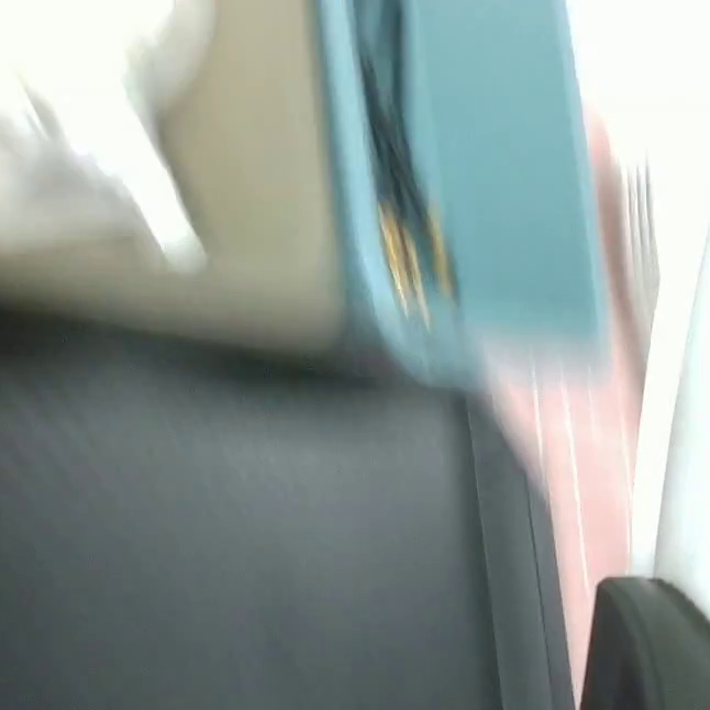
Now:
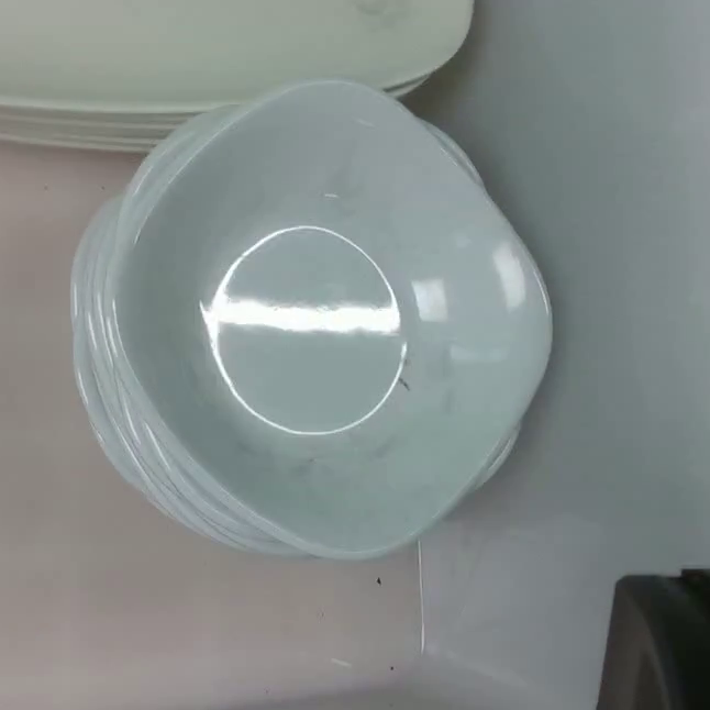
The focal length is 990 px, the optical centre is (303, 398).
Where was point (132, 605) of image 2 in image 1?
out of view
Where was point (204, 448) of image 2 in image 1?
out of view
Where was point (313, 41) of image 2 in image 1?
out of view
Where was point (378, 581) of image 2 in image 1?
out of view
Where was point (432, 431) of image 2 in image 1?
out of view
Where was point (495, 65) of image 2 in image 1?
out of view
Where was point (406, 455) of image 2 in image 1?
out of view
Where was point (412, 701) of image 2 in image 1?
out of view
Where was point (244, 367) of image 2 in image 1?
out of view
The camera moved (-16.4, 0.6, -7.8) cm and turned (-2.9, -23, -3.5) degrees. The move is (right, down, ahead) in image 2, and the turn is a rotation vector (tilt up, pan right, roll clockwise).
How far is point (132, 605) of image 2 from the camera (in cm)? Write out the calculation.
In image 1: out of view, so can't triangulate
Depth by eye ≈ 33.7 cm
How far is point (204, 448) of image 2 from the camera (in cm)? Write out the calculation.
In image 1: out of view, so can't triangulate
Depth by eye ≈ 26.9 cm
